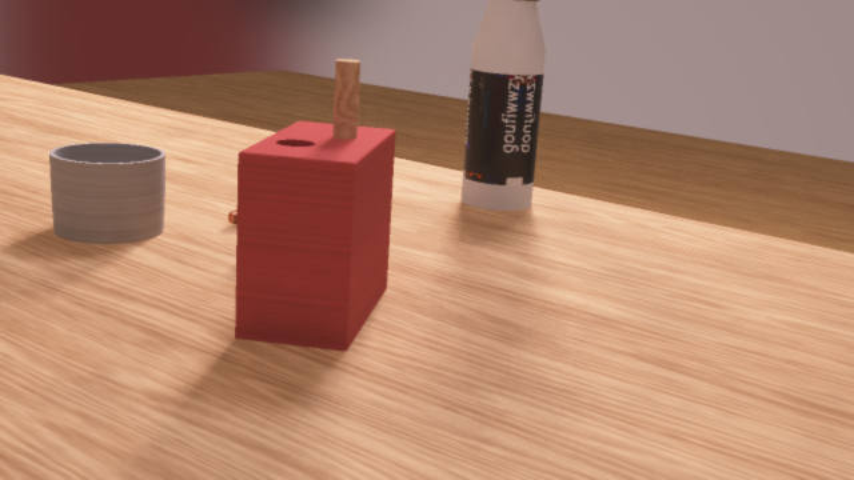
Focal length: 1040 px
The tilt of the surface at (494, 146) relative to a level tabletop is 90°.
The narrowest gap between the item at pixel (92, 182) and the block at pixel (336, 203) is 8.7 centimetres.
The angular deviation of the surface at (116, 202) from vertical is 1°.
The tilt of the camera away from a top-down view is 75°.
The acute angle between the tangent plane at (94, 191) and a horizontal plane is 89°.
